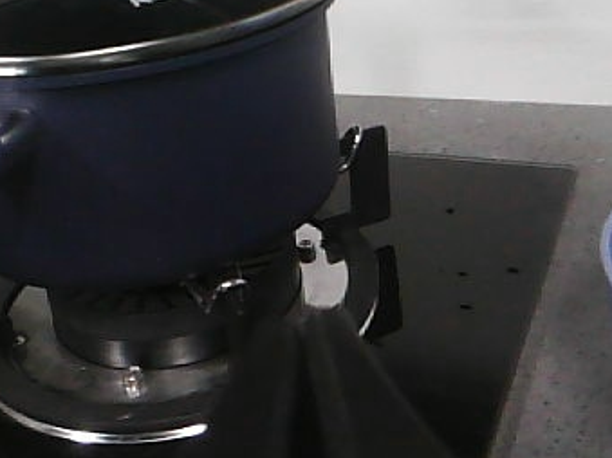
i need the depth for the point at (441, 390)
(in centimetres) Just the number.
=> 33.8
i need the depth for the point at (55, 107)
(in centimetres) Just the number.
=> 27.2
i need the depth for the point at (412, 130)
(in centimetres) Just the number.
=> 55.6
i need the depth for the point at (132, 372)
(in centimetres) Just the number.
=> 34.9
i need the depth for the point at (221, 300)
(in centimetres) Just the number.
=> 30.5
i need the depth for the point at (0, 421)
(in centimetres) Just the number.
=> 35.1
